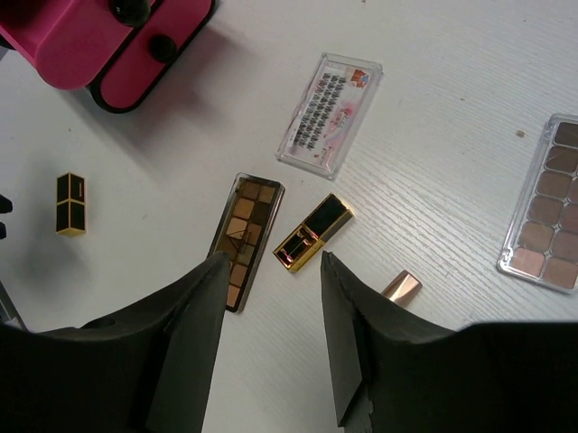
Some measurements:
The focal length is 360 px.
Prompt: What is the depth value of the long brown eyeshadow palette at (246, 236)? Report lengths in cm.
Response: 34.4 cm

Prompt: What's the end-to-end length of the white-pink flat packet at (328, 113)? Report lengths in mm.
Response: 123 mm

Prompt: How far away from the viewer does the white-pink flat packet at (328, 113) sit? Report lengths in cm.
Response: 34.8 cm

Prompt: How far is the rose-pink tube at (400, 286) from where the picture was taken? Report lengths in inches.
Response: 10.8 in

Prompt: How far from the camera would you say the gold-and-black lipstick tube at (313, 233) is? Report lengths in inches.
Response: 12.0 in

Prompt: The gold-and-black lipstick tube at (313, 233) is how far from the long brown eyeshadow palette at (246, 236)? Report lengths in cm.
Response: 7.4 cm

